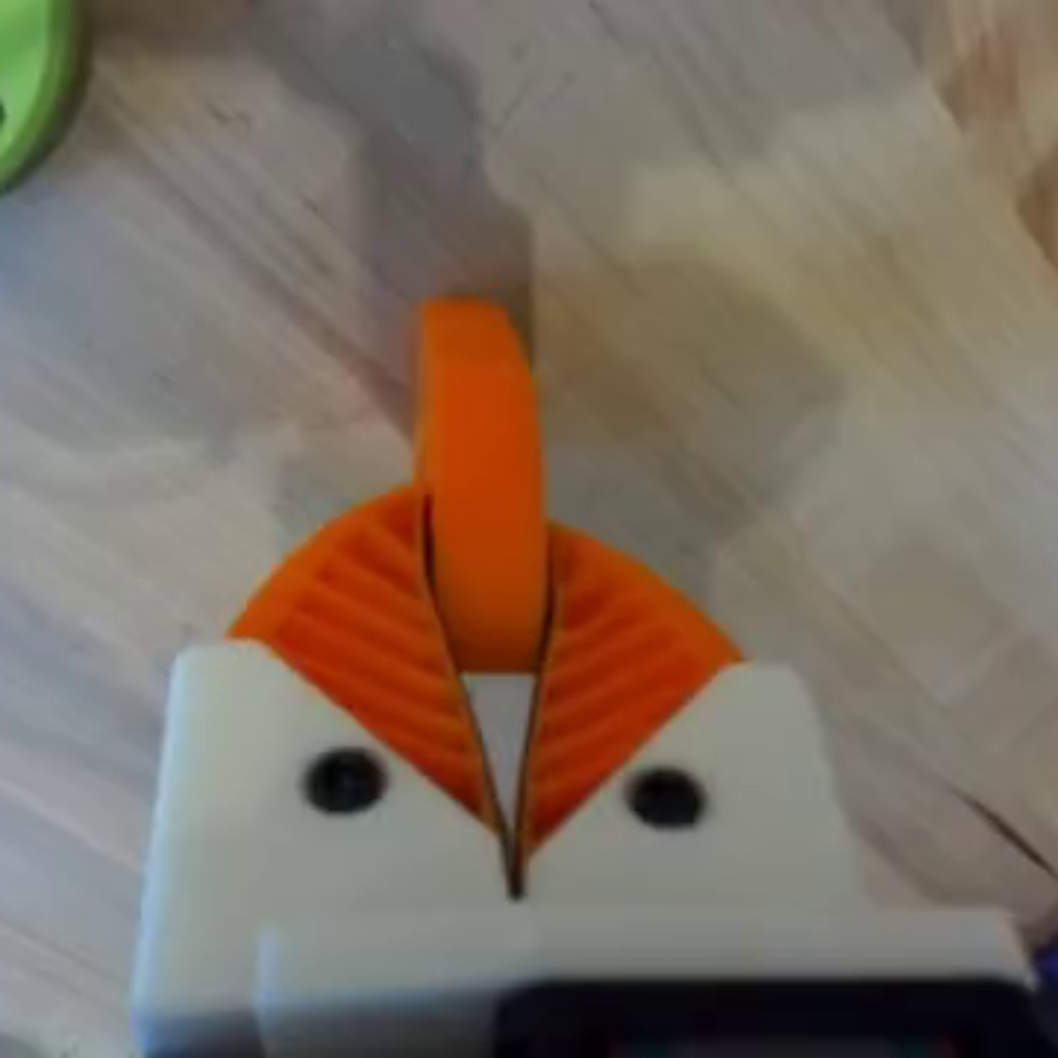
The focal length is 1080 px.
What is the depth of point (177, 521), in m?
0.256
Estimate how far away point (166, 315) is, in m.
0.236
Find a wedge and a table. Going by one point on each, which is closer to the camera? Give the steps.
Wedge: at (480, 483), depth ≈ 18.4 cm
Table: at (1012, 351), depth ≈ 27.4 cm
Compare the depths: 18.4 < 27.4
Closer to the camera: wedge
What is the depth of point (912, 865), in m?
0.345
